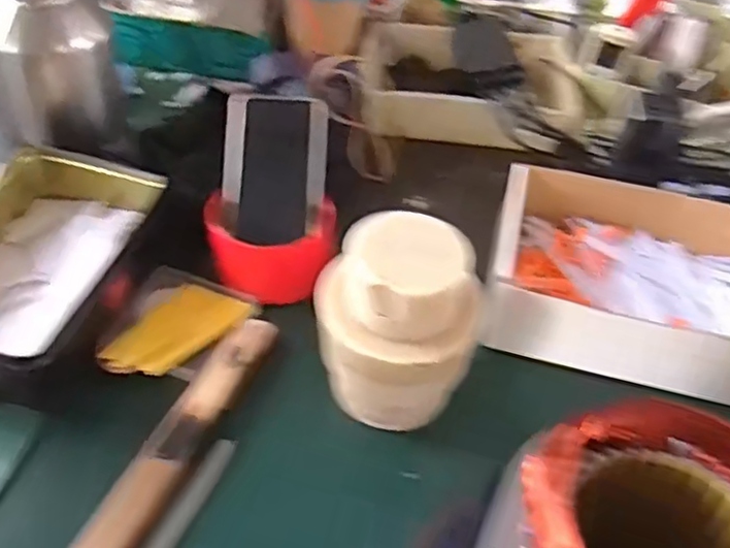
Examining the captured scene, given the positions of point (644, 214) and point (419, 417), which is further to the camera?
point (644, 214)

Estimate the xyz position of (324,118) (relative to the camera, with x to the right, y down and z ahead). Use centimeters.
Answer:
(-3.7, -14.2, 64.3)

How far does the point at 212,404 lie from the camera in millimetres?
522

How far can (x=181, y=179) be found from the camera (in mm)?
756

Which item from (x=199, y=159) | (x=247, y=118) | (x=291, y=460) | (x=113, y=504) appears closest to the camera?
(x=113, y=504)

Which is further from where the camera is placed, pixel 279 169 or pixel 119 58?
pixel 119 58

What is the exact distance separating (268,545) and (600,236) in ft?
1.337

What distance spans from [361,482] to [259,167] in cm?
29.4

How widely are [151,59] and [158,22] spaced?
4.6 cm

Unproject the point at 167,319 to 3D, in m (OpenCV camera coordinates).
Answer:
(-0.166, 0.038, 0.592)

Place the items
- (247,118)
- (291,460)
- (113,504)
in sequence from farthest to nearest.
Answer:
(247,118) > (291,460) > (113,504)

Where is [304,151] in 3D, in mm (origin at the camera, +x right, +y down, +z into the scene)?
(-55, -112, 641)

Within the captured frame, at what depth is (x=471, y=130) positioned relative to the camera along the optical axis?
2.489ft

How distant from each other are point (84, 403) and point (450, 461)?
27.9 cm

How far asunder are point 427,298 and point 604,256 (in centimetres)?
27.0

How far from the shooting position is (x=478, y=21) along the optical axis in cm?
91.5

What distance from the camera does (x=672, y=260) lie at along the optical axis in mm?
642

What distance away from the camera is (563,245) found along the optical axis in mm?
663

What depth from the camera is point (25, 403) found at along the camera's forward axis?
53.2 centimetres

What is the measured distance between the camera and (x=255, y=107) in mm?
636

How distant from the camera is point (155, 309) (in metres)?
0.604

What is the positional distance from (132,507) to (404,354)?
0.205m
